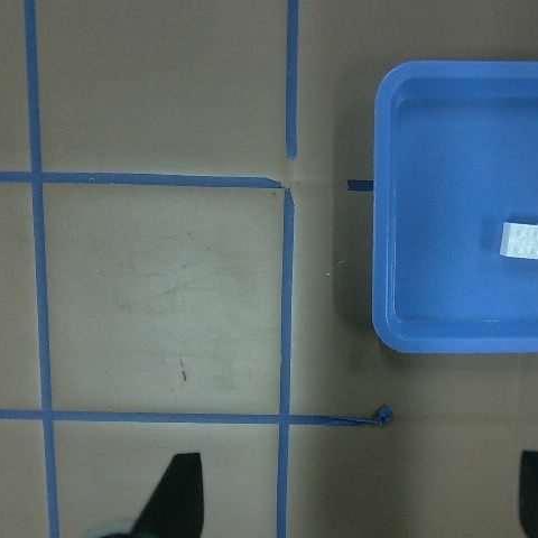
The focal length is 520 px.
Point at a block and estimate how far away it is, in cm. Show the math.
Location: (520, 238)
Edges: (520, 257), (523, 224)
Size in pixels = sqrt((523 - 520)^2 + (257 - 224)^2) = 33 px
Physical size: about 3.1 cm
Depth = focal length * physical size / size in pixels = 520 * 3.1 / 33 = 48.8 cm
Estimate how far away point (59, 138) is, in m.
0.491
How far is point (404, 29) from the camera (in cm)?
48.3
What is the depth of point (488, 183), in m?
0.503
